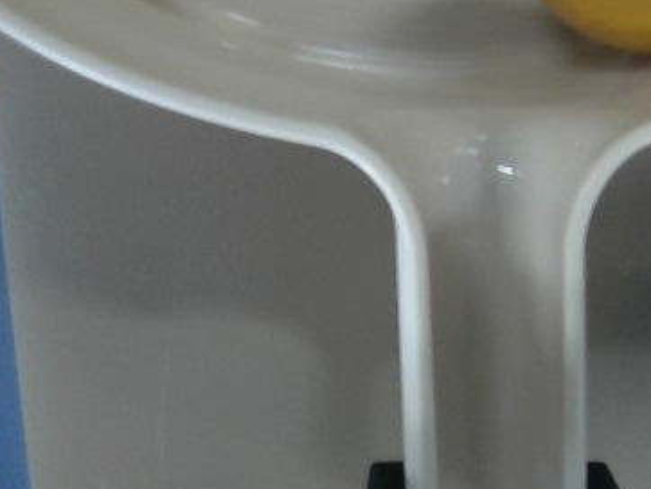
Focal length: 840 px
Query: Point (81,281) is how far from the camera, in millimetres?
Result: That's 211 millimetres.
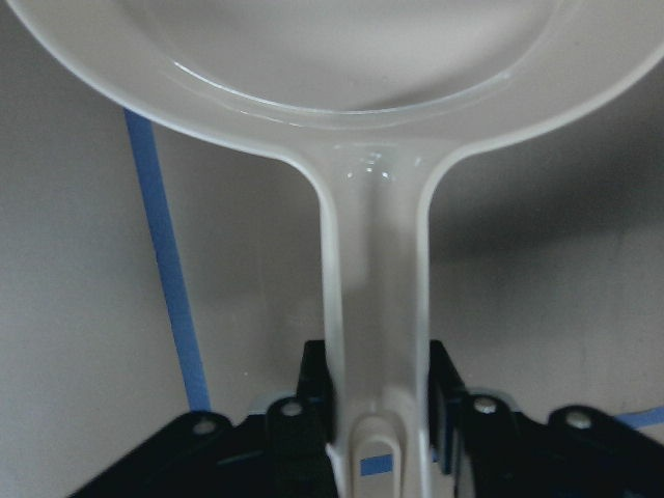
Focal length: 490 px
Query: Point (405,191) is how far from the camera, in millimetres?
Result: That's 144 millimetres.
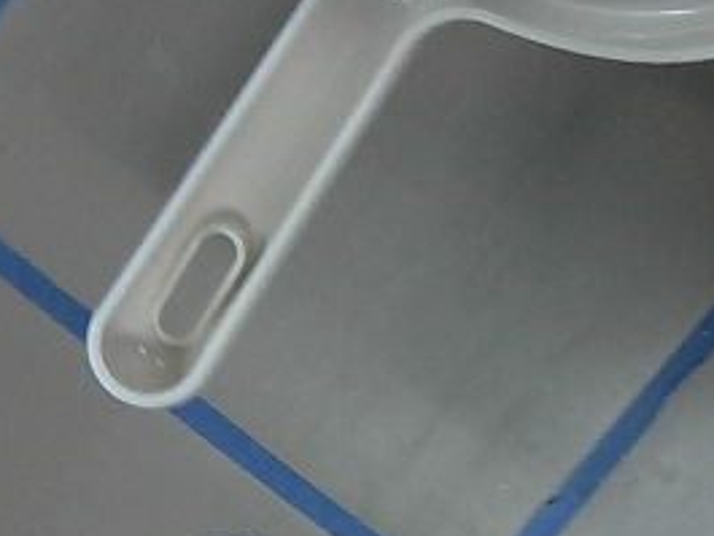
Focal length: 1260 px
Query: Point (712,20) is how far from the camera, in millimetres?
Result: That's 363 millimetres.
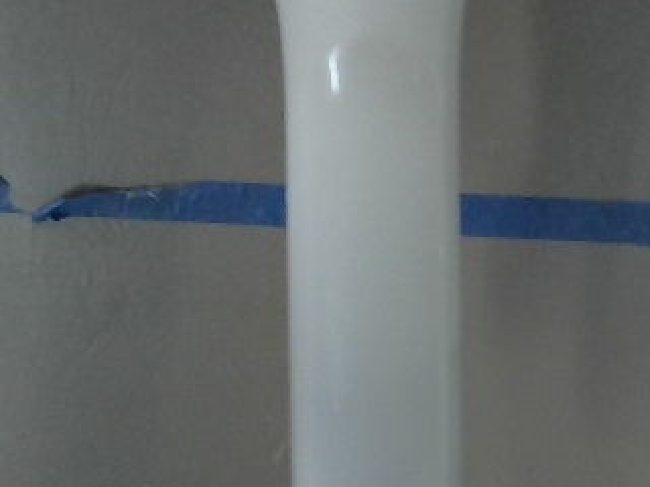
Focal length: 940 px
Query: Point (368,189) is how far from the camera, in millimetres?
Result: That's 127 millimetres.
